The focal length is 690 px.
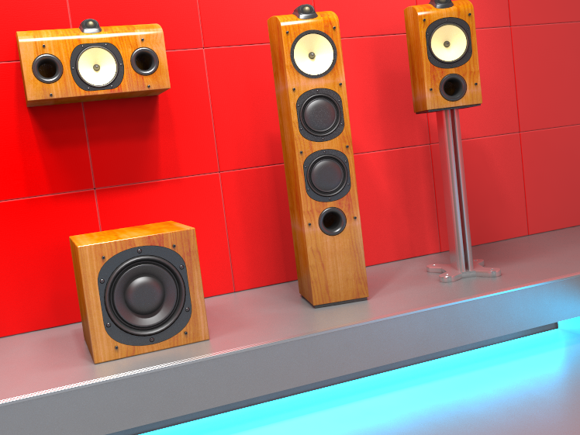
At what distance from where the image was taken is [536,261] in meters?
2.77

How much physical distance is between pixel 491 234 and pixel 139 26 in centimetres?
188

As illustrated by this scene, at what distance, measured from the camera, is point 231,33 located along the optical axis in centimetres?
277

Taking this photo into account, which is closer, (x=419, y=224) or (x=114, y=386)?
(x=114, y=386)

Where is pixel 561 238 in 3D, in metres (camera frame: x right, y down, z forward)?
(1.25, 0.10, 3.20)

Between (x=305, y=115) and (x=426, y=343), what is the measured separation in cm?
86

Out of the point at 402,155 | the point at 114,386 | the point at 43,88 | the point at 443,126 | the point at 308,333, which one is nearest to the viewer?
the point at 114,386

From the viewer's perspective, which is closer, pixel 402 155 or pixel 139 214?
pixel 139 214

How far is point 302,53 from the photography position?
235 cm

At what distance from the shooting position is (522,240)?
3258 millimetres

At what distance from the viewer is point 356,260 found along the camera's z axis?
243 cm

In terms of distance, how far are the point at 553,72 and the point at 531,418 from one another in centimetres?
200

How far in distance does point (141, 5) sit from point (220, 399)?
153 centimetres

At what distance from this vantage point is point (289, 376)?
6.85 feet

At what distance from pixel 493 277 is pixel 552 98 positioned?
1.25m

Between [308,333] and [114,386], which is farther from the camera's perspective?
[308,333]

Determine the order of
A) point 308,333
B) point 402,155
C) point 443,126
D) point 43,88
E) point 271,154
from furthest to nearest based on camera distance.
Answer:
point 402,155 → point 271,154 → point 443,126 → point 43,88 → point 308,333

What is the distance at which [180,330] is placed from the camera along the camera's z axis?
2133mm

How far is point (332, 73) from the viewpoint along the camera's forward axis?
2356mm

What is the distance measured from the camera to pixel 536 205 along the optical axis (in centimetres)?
338

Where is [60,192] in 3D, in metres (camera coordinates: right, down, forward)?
(-0.86, -0.09, 2.56)

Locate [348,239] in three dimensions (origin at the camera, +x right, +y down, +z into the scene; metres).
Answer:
(0.20, 0.08, 2.42)

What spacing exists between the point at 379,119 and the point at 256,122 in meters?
0.58
